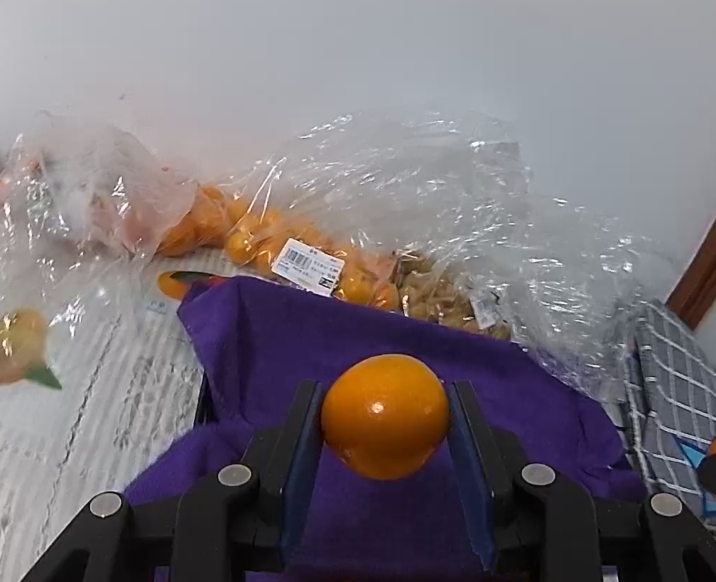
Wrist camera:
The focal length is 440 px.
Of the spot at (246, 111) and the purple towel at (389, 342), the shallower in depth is the purple towel at (389, 342).
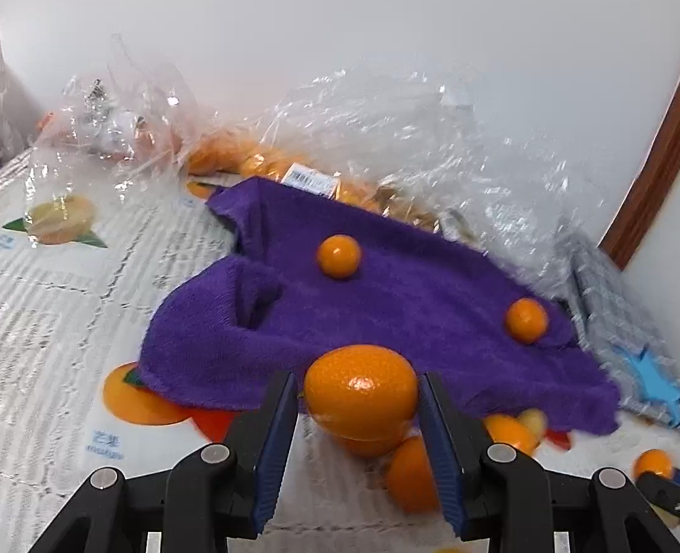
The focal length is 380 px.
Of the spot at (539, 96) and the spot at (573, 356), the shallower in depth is the spot at (573, 356).
